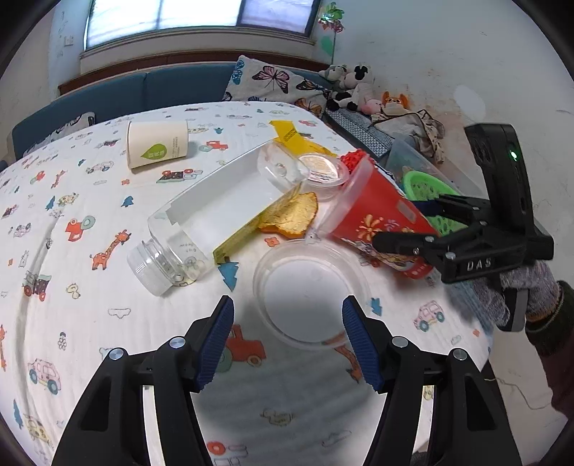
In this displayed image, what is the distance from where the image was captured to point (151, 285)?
5.07 inches

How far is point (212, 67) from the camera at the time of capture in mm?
852

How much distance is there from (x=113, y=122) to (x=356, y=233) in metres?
0.547

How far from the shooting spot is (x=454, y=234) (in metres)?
0.121

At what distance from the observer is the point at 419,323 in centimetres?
17.8

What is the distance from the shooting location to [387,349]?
0.071 metres

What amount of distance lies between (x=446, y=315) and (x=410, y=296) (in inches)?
2.28

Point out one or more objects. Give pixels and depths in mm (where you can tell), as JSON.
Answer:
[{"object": "clear round lid", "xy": [310, 292]}, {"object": "pale lid", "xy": [321, 170], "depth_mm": 245}, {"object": "tablecloth", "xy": [72, 201]}, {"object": "clear plastic bottle", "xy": [215, 219]}, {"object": "white paper cup", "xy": [158, 143], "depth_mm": 220}]

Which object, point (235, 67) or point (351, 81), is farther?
point (351, 81)

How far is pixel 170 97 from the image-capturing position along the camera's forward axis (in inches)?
34.15

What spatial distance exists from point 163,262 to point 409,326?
21.3cm

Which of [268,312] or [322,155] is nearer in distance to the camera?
[268,312]

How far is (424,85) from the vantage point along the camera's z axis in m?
0.770

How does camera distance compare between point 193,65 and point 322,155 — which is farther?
point 193,65

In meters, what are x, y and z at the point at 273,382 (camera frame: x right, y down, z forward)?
(-0.008, 0.093, 0.128)

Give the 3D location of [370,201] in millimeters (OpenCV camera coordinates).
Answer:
(68, -34, 166)

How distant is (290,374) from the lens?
0.134 metres

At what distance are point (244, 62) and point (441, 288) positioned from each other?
127.7cm
